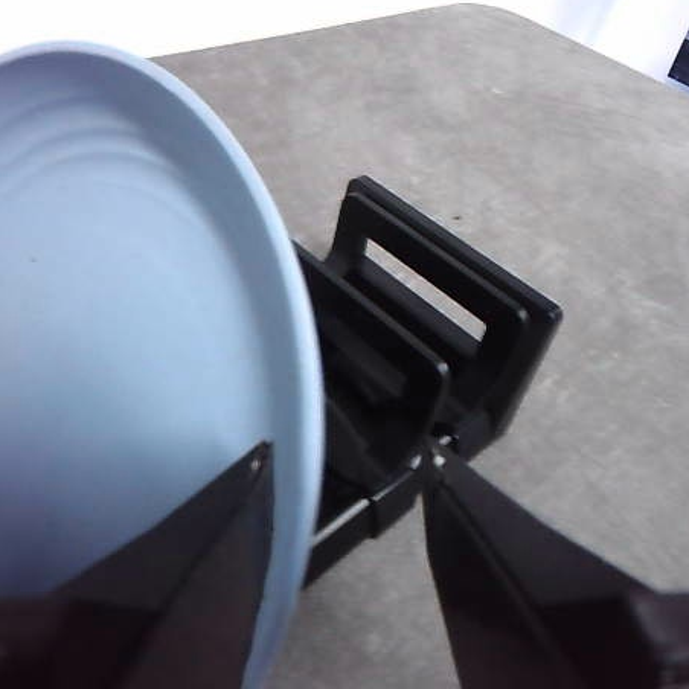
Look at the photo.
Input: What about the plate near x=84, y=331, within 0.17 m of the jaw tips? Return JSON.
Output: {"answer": true}
